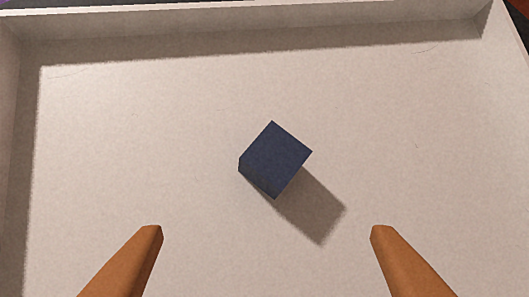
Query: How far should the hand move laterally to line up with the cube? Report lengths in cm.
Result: 0.3 centimeters right
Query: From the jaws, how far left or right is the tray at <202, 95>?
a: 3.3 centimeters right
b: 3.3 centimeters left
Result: b
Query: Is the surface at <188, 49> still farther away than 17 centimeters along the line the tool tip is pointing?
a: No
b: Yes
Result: a
